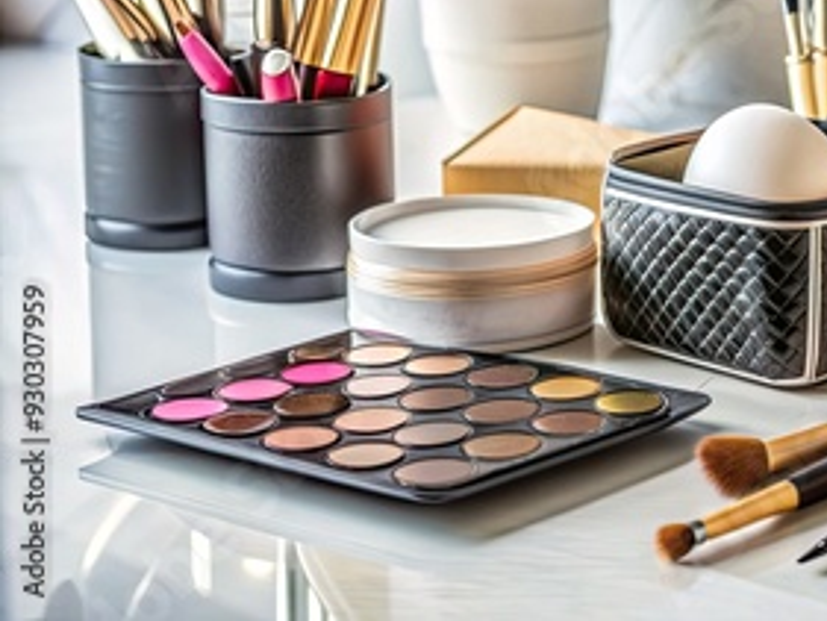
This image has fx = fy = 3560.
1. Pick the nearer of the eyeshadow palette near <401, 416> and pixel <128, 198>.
the eyeshadow palette near <401, 416>
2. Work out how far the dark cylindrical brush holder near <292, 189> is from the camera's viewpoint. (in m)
1.30 metres
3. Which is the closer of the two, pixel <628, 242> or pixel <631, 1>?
pixel <628, 242>
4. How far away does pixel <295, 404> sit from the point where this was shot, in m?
1.16 metres
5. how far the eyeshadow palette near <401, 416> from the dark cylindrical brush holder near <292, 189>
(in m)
0.18 metres
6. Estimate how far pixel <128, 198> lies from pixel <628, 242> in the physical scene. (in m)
0.24 metres
